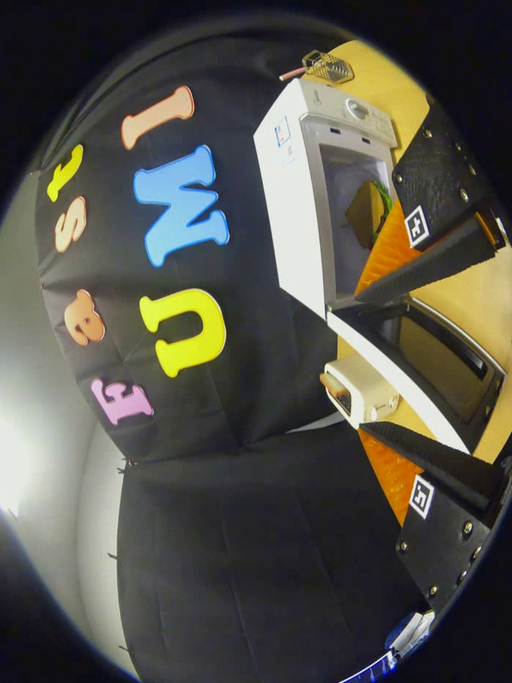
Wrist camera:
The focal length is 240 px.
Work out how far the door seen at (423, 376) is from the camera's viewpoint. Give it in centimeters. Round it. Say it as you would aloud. Eighteen centimetres.
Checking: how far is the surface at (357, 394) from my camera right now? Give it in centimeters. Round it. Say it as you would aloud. Forty-eight centimetres.
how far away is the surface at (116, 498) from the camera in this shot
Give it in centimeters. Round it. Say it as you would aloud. One hundred seven centimetres.
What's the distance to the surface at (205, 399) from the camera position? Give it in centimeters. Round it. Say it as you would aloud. Ninety-four centimetres.
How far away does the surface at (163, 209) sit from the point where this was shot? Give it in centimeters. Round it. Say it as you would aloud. Sixty-two centimetres.
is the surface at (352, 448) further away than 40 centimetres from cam Yes.
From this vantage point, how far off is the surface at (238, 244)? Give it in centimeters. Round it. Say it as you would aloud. Seventy-two centimetres.
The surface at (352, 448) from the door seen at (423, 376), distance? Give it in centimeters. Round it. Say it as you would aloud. Eighty-five centimetres.
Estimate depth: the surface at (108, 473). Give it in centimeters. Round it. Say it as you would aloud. One hundred twenty-nine centimetres.
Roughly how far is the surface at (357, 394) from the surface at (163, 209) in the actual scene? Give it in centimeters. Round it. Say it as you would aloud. Eighty-one centimetres.
